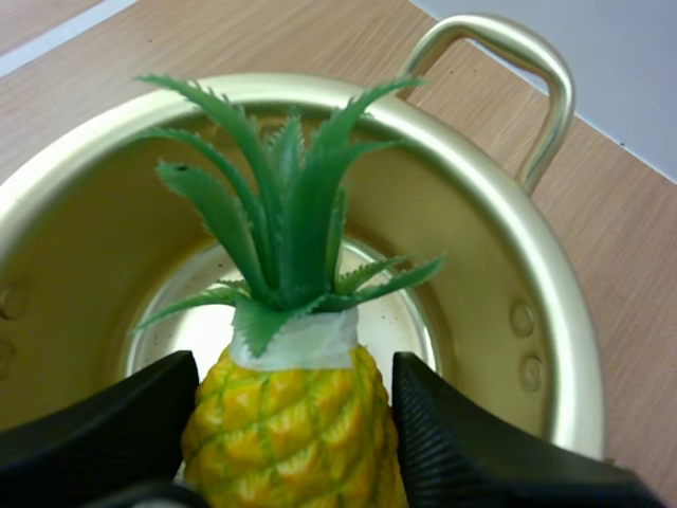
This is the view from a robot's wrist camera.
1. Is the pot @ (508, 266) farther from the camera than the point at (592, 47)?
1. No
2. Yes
1.
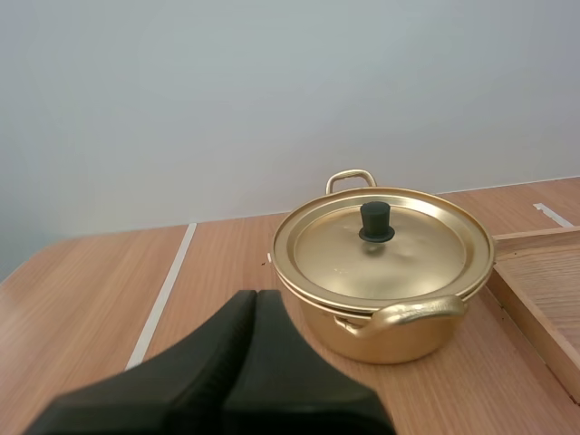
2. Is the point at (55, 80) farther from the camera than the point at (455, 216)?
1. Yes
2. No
1.
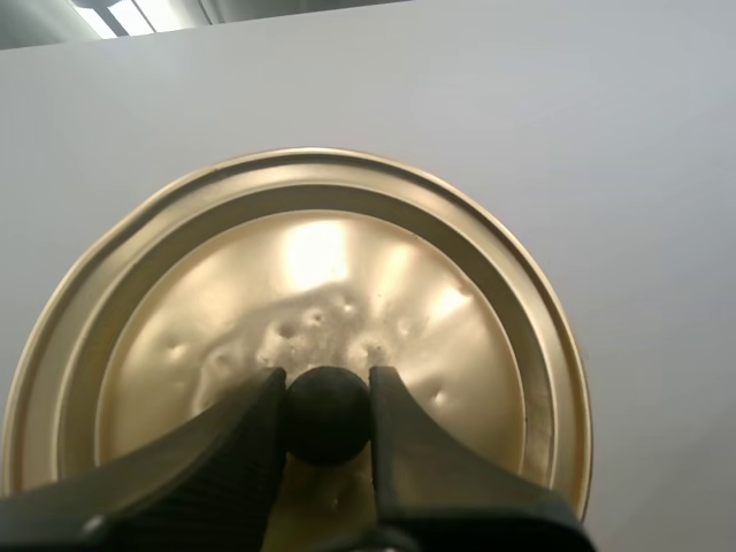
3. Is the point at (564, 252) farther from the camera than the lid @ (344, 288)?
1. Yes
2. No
1.
